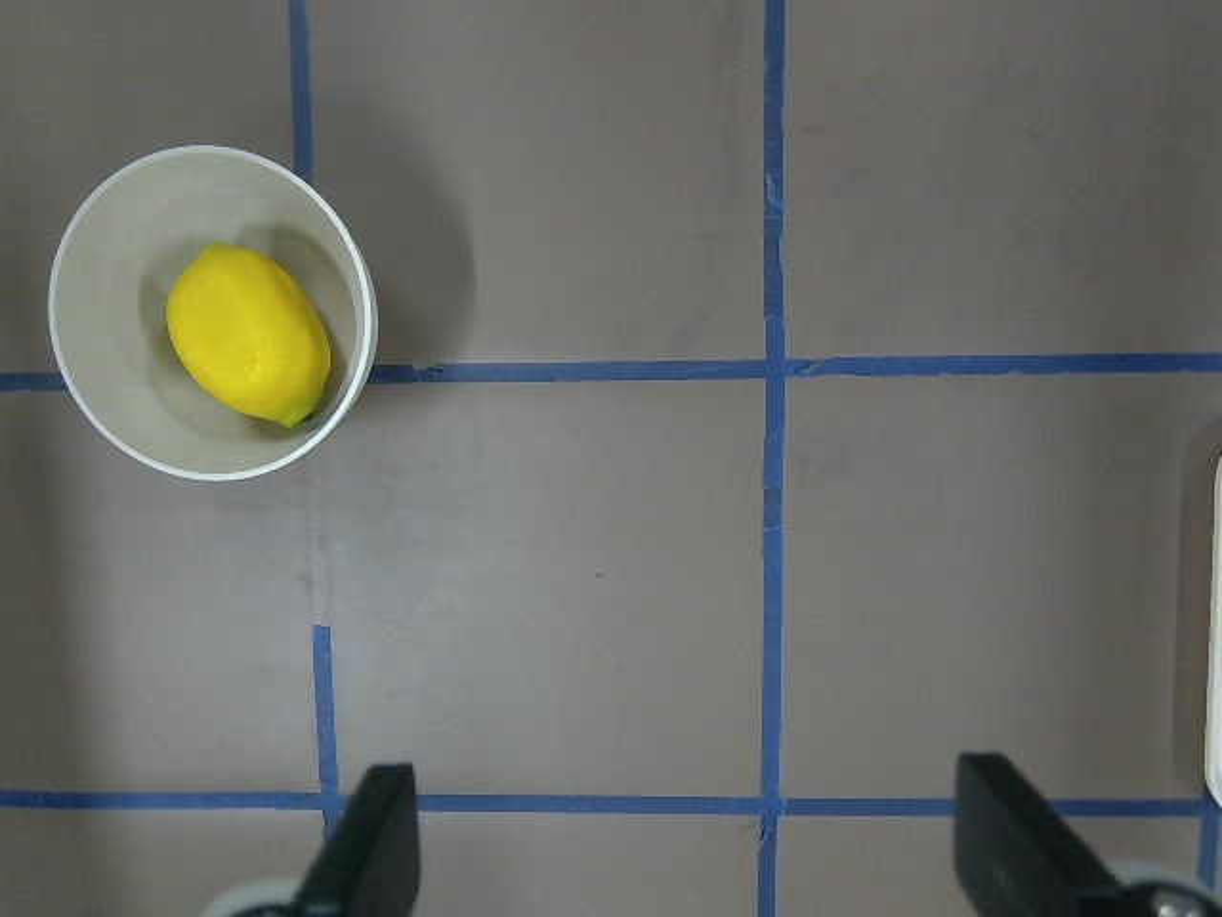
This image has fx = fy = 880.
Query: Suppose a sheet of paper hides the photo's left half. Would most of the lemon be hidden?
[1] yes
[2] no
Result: 1
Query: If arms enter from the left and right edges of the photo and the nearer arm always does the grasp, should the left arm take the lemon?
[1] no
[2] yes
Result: 2
